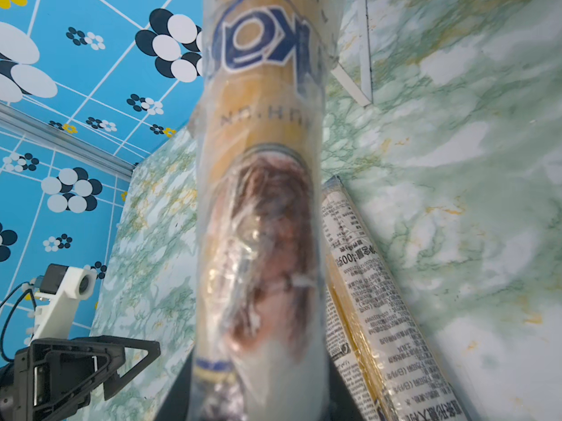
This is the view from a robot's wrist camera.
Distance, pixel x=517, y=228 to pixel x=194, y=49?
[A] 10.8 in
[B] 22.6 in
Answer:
[B]
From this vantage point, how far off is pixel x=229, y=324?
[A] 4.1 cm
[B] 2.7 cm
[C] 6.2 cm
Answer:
[C]
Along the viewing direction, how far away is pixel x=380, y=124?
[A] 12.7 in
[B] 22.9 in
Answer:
[A]
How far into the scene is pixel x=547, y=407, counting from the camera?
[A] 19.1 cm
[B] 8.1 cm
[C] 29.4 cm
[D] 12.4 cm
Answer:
[A]
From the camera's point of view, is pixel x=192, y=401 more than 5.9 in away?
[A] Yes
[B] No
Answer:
[B]
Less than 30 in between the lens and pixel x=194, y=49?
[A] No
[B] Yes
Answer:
[B]
